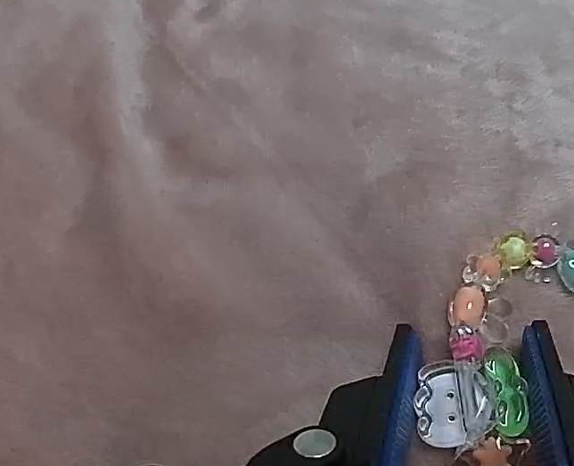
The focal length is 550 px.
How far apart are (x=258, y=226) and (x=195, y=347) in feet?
0.12

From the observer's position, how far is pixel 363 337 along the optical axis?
0.12 metres

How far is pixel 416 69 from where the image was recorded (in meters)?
0.17

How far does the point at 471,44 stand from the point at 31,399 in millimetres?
176

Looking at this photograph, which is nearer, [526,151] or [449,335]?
[449,335]

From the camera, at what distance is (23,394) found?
0.417 feet

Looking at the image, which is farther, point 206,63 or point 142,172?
point 206,63

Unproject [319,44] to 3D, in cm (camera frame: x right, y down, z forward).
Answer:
(0.9, -6.3, 17.8)

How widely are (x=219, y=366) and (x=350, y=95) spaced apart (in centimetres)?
8.9

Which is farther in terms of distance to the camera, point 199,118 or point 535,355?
point 199,118

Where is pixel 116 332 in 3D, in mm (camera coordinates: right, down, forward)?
(-45, 25, 135)

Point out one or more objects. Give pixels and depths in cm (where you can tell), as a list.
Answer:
- colourful bead bracelet [572,273]
- pink blanket [189,125]: 16.6 cm

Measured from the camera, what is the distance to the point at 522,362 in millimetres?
110

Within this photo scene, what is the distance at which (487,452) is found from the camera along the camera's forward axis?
10.3 cm

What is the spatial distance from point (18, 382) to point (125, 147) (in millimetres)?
75

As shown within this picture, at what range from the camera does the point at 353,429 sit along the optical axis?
0.292ft

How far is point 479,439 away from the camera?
0.10 metres

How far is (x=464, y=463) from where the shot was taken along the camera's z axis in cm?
10.5
